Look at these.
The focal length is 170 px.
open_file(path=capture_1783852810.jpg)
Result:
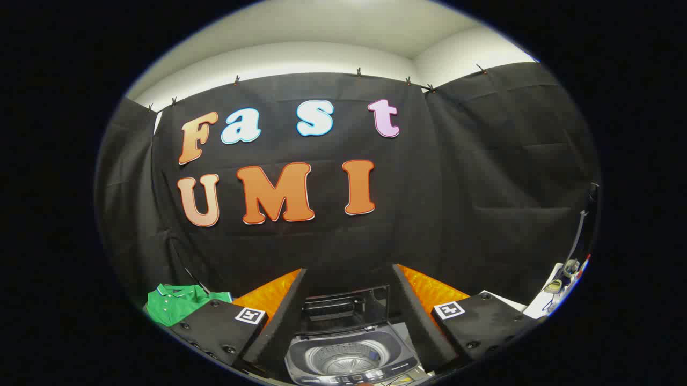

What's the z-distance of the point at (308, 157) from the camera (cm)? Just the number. 83.5
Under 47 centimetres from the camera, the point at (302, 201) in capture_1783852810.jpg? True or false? false
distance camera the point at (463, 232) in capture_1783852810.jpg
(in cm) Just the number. 94.0
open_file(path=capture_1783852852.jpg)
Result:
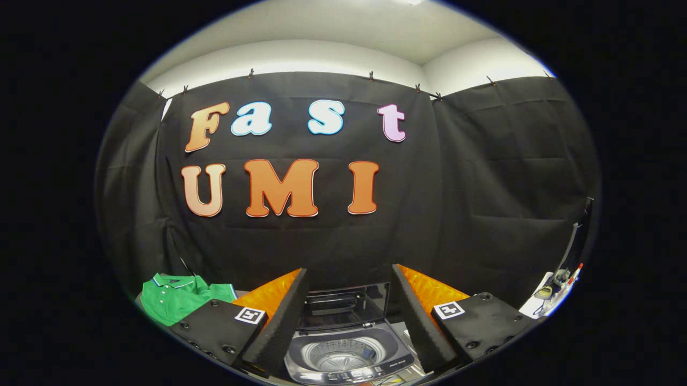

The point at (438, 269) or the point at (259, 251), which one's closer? point at (259, 251)
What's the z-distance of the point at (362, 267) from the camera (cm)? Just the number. 97.0
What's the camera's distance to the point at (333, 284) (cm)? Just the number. 92.4
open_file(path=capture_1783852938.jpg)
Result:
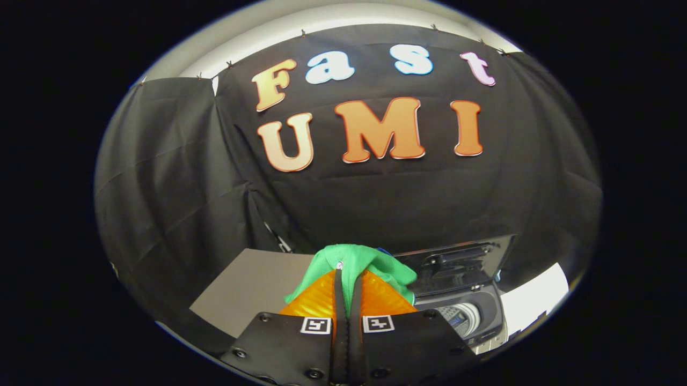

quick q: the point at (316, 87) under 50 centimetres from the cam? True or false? false
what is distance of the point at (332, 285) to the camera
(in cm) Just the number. 10.4
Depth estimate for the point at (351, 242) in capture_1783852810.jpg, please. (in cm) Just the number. 91.7
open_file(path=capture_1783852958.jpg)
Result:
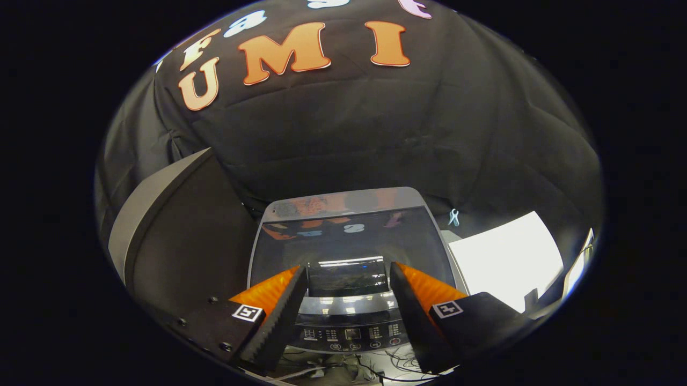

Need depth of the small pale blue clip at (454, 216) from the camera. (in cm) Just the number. 113.8
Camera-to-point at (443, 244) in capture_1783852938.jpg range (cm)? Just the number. 89.8
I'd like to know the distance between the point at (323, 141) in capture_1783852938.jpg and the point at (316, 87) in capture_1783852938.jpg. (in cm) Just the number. 31.8
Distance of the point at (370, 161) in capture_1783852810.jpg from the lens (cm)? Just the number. 92.6
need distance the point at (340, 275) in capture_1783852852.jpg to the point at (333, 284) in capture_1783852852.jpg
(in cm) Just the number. 8.5
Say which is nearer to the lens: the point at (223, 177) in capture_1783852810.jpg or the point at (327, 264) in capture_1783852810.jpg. point at (223, 177) in capture_1783852810.jpg
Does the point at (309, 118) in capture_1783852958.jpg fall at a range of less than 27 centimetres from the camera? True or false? false
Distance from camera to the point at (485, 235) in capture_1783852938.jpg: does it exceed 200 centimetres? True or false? false
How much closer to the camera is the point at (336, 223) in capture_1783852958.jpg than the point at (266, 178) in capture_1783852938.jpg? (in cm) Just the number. 51.9
